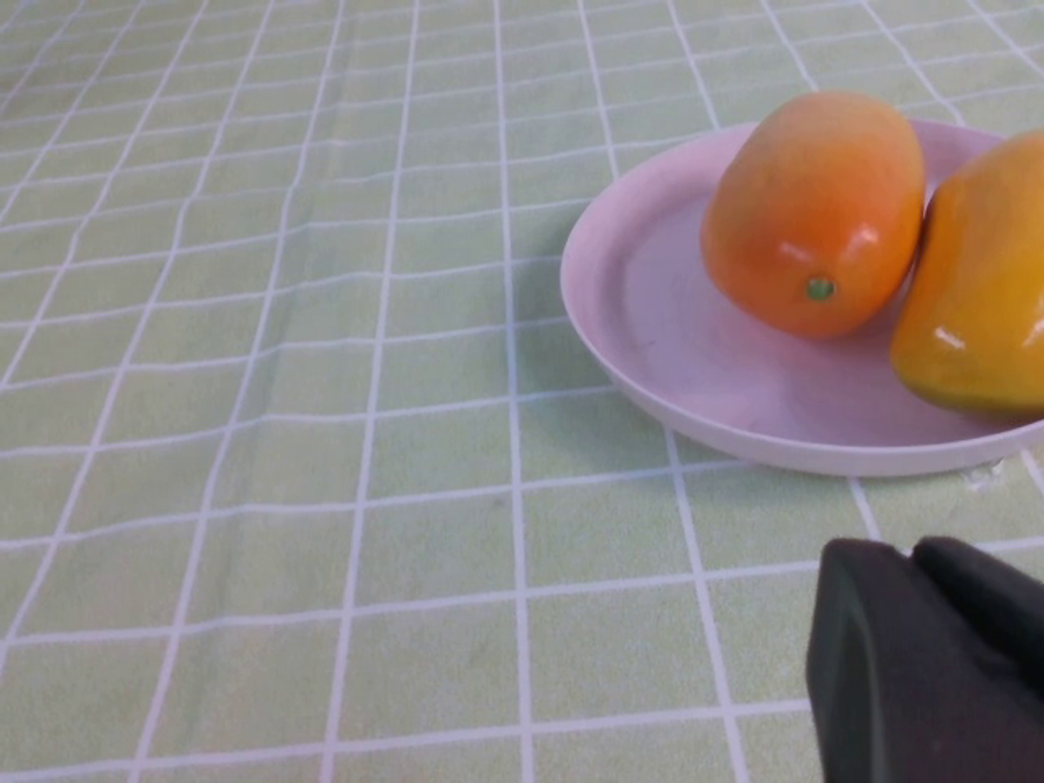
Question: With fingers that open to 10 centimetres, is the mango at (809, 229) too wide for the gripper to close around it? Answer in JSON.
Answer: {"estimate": false}

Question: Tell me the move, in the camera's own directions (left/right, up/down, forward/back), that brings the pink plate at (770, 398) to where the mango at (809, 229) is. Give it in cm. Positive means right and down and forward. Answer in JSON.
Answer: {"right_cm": 0.3, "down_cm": -4.7, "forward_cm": -3.1}

